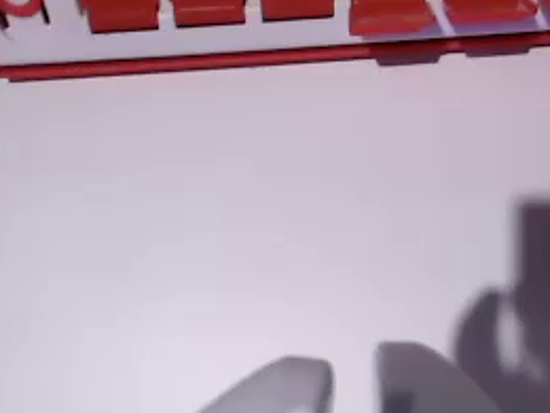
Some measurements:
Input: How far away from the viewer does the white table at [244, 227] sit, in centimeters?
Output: About 27.5 cm from the camera.
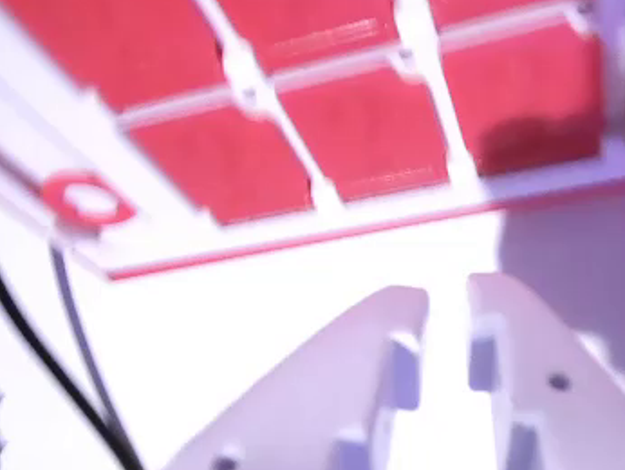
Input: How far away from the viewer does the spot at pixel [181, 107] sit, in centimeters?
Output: About 12.1 cm from the camera.
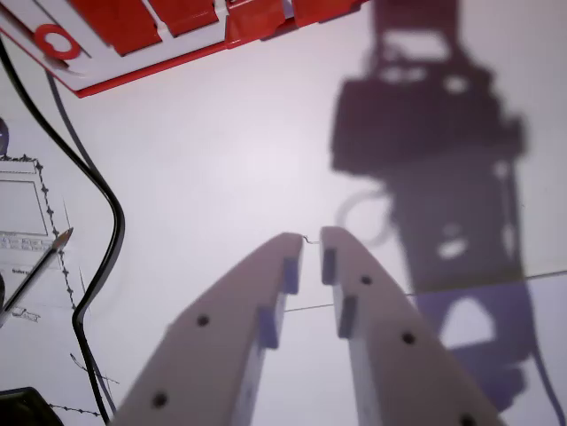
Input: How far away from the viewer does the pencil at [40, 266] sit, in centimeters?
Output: About 23.6 cm from the camera.
